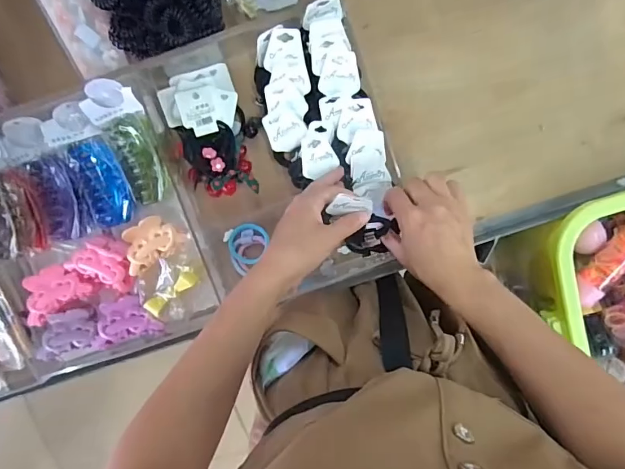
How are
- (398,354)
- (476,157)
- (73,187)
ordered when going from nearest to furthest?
(398,354)
(73,187)
(476,157)

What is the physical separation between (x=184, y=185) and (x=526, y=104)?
422 mm

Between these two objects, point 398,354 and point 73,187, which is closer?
point 398,354

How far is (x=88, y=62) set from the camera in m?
0.467

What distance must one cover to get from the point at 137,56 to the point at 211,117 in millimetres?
94

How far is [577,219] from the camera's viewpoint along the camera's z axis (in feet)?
1.632

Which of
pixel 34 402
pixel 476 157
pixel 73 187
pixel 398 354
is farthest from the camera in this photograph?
pixel 34 402

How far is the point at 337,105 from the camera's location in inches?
18.42

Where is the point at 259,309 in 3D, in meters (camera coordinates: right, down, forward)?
(-0.046, 0.066, 0.374)

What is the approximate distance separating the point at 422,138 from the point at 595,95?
0.689ft

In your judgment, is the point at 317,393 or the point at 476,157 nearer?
the point at 317,393

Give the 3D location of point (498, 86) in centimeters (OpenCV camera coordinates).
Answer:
(22.3, -17.7, 50.9)

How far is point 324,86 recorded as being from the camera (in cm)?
46.9

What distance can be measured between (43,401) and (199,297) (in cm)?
114.1

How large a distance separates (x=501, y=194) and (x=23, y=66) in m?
0.602

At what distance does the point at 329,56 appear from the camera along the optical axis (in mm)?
455

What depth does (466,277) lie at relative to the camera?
0.394 metres

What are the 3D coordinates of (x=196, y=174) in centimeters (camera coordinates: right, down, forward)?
(-13.5, -7.0, 49.6)

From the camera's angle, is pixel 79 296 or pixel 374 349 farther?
pixel 79 296

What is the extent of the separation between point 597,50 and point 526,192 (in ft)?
0.581

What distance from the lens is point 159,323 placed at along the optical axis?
0.491m

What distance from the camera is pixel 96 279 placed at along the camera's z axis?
0.496m

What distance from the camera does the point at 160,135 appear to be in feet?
1.598
